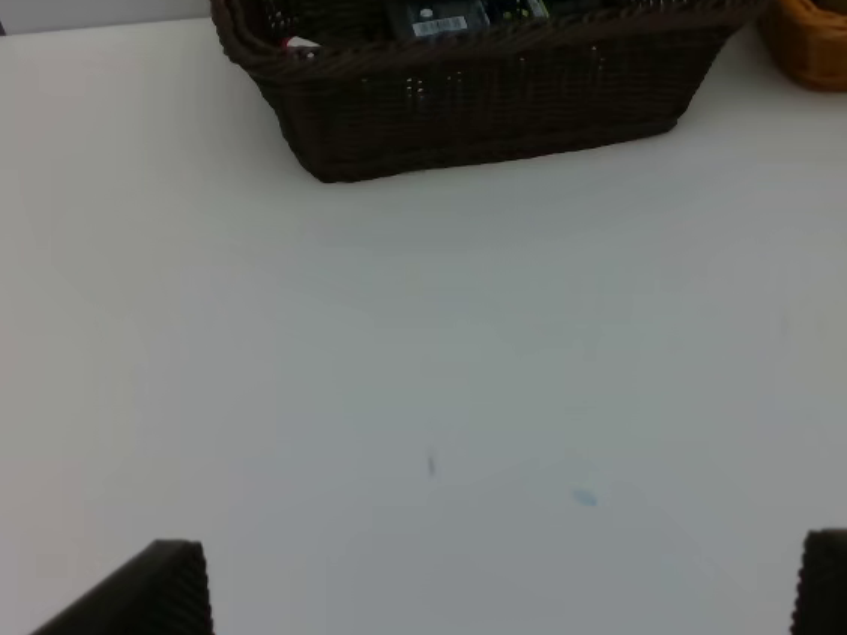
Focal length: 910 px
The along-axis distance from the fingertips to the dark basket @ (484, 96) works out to 41.5 cm.
